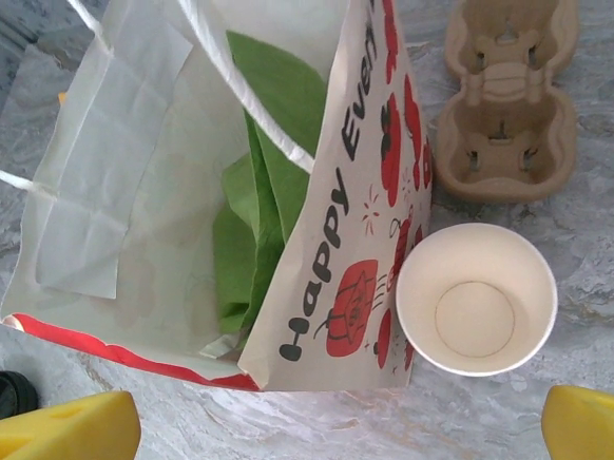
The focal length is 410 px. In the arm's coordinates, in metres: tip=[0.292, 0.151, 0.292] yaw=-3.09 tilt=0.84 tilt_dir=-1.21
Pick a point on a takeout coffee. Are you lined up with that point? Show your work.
Takeout coffee: pixel (475, 299)
Spot straight below the gripper: (450, 401)
Error right in the picture ~ 0.030 m
Error up in the picture ~ 0.078 m
Picture right, in the arm's axes = (cos(yaw), sin(yaw)) = (cos(-3.09), sin(-3.09)) = (-0.999, -0.052)
Picture up, in the arm's axes = (-sin(yaw), cos(yaw)) = (0.052, -0.999)
Move = error right * picture right + error up * picture up = 0.030 * (-0.999, -0.052) + 0.078 * (0.052, -0.999) = (-0.026, -0.079) m
Goal = tip + move = (0.292, 0.151) + (-0.026, -0.079) = (0.266, 0.072) m
Length of the move = sqrt((-0.026)**2 + (-0.079)**2) = 0.083 m
Lined up (within 0.02 m)? 0.083 >= 0.02, so no
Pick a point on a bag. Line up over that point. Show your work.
Bag: pixel (346, 211)
Spot straight below the gripper: (450, 401)
Error right in the picture ~ -0.010 m
Error up in the picture ~ 0.070 m
Picture right, in the arm's axes = (cos(yaw), sin(yaw)) = (cos(-3.09), sin(-3.09)) = (-0.999, -0.052)
Picture up, in the arm's axes = (-sin(yaw), cos(yaw)) = (0.052, -0.999)
Move = error right * picture right + error up * picture up = -0.010 * (-0.999, -0.052) + 0.070 * (0.052, -0.999) = (0.014, -0.069) m
Goal = tip + move = (0.292, 0.151) + (0.014, -0.069) = (0.306, 0.082) m
Length of the move = sqrt(0.014**2 + (-0.069)**2) = 0.070 m
Lined up to begin with (within 0.02 m)? 0.070 >= 0.02, so no
